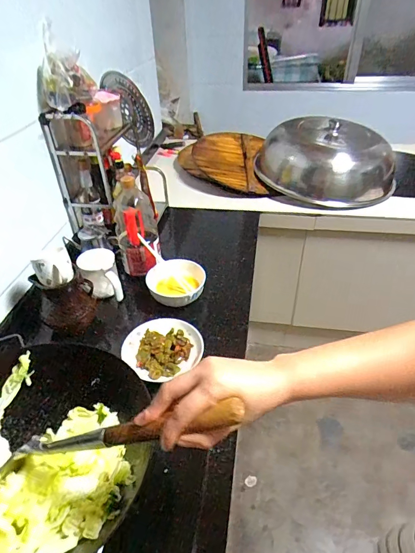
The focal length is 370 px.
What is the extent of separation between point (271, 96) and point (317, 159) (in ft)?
5.24

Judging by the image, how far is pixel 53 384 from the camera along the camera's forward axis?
651 mm

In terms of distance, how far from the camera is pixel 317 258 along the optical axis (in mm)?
1494

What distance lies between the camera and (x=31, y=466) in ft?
1.58

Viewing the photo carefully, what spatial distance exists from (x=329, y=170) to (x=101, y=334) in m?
0.95

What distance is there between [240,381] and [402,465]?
54.00 inches

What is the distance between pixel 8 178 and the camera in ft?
3.36

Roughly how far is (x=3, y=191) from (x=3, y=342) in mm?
575

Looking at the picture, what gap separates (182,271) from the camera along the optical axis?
0.99 metres

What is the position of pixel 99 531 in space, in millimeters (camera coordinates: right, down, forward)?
(-130, 308, 441)

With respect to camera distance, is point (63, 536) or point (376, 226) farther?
point (376, 226)

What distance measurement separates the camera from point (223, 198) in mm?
1437

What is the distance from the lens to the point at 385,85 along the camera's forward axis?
2.20 meters

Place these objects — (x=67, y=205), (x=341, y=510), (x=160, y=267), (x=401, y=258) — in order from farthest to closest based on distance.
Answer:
(x=401, y=258)
(x=341, y=510)
(x=67, y=205)
(x=160, y=267)

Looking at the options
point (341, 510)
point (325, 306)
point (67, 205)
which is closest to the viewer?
point (67, 205)

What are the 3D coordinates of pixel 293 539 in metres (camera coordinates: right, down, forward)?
(0.286, 0.881, 1.220)

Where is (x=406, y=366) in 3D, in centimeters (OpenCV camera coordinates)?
(21.0, 9.5, 38.6)

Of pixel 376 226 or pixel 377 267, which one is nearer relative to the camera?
pixel 376 226

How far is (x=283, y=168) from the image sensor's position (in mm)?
1383

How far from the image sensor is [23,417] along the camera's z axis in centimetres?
62.4

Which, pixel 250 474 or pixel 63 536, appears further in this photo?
pixel 250 474

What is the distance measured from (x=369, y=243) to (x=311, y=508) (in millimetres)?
984

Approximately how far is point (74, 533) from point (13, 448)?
8.09 inches
